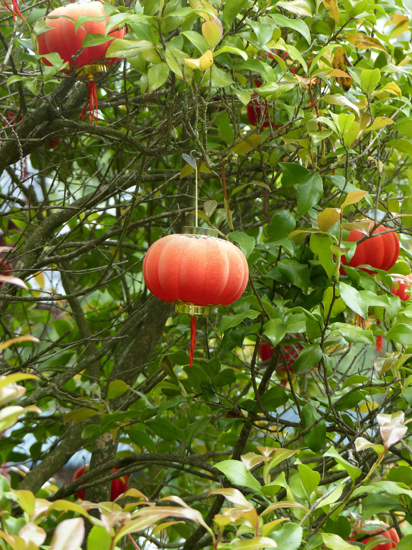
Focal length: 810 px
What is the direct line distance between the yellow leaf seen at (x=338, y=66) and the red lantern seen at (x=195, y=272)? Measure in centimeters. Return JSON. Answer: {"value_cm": 44.1}
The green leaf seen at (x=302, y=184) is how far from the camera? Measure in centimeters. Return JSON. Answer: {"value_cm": 106.2}
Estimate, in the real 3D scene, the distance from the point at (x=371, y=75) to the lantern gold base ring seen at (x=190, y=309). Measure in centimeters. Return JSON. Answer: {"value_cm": 39.1}
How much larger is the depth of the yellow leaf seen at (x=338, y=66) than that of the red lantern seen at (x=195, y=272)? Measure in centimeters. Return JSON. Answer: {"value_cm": 25.3}
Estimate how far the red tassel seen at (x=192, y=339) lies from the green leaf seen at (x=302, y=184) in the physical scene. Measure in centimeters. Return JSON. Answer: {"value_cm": 25.2}
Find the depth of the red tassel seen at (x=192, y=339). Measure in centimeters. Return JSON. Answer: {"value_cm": 100.7}
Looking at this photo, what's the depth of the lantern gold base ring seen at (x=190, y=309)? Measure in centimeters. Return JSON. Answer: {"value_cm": 98.4}
